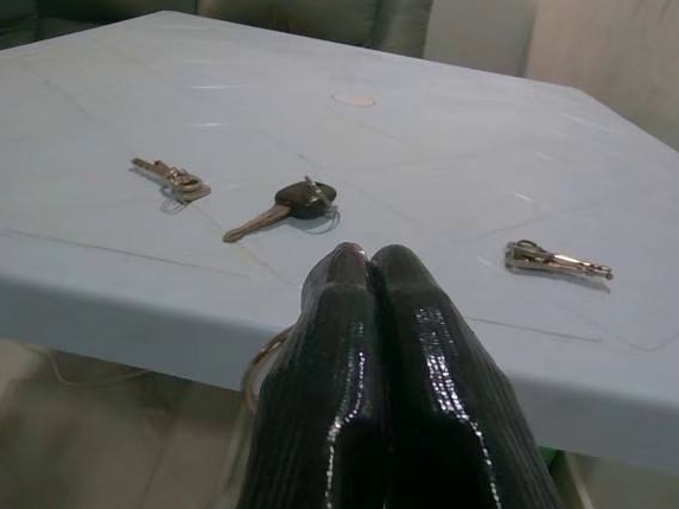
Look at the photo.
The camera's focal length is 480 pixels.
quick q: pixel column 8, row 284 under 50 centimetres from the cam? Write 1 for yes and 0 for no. 1
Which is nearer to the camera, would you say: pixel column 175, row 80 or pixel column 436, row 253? pixel column 436, row 253
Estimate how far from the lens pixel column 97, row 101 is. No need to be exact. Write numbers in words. thirty-eight centimetres
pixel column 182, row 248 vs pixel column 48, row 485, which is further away pixel column 48, row 485
